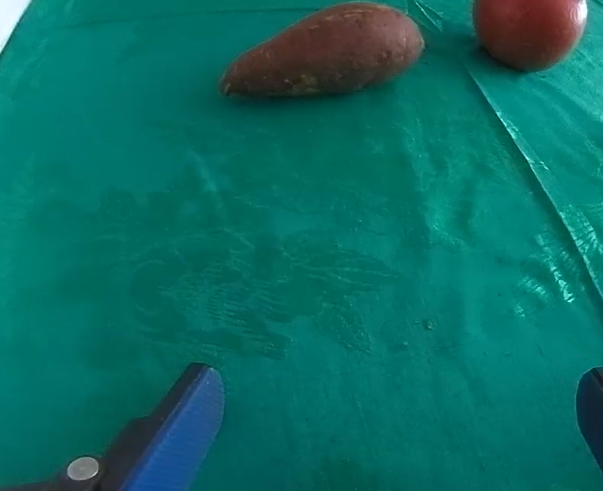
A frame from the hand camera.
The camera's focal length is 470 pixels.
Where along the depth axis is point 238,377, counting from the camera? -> ~5.0 inches
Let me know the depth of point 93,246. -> ~5.9 inches
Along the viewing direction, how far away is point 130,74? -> ~8.3 inches
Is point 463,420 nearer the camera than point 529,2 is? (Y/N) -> Y
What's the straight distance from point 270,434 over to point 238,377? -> ~0.7 inches
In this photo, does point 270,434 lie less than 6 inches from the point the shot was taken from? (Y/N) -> Y
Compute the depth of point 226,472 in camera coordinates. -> ~4.3 inches
